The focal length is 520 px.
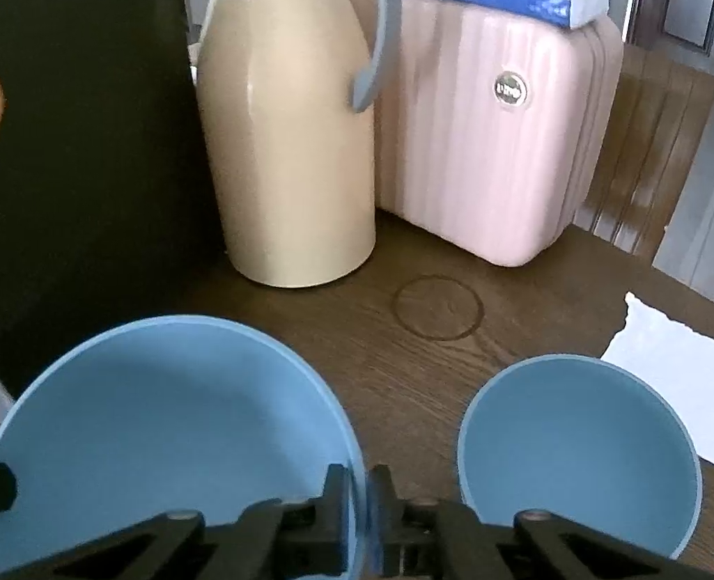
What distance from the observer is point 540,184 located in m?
0.381

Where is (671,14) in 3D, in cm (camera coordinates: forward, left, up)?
(334.3, -261.7, 243.6)

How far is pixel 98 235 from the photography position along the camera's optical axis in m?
0.316

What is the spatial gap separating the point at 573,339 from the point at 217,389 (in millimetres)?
322

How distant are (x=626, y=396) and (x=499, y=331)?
0.138 m

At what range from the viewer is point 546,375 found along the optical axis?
30.6cm

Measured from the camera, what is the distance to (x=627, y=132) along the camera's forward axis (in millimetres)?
564

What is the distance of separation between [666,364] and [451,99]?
28.4 centimetres

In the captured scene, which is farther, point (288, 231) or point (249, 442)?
point (288, 231)

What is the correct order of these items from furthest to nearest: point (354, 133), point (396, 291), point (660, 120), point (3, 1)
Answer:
point (660, 120) > point (396, 291) > point (354, 133) > point (3, 1)

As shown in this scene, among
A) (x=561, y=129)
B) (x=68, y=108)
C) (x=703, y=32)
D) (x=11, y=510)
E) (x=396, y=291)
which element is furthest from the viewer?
(x=703, y=32)

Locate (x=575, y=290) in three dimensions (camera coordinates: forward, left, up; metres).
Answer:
(0.453, -0.203, 0.003)

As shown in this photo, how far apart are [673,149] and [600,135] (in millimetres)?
190

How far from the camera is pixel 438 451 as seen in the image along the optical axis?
0.338 meters

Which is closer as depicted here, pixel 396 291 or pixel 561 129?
pixel 561 129

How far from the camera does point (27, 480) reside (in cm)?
15.7

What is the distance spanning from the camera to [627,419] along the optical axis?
295 millimetres

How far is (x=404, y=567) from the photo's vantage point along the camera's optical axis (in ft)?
0.298

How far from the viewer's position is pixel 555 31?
303mm

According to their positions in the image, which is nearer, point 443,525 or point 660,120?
point 443,525

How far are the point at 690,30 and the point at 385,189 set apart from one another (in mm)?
4493

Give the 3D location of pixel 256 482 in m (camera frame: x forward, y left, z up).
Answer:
(0.198, 0.041, -0.078)

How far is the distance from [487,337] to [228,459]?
0.881 ft
